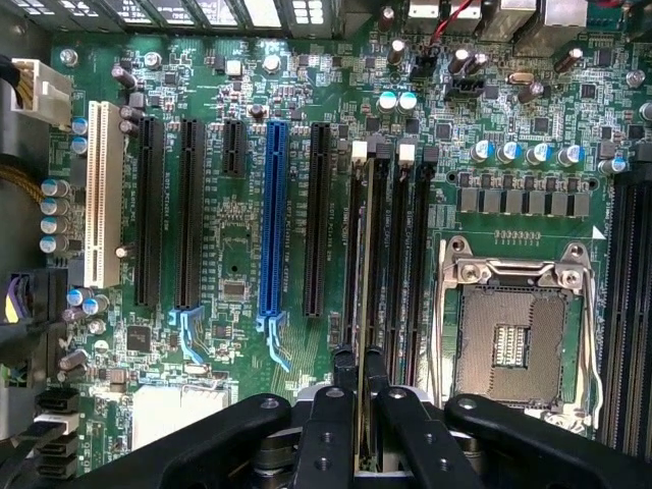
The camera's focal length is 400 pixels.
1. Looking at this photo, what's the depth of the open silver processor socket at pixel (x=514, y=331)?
approximately 19.2 cm
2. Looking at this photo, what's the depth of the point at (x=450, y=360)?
approximately 19.3 cm
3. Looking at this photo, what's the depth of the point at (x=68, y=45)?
approximately 19.6 cm
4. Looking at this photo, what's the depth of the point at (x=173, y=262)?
approximately 19.9 cm
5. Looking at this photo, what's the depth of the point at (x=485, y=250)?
approximately 19.2 cm
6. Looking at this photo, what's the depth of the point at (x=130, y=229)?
approximately 19.8 cm
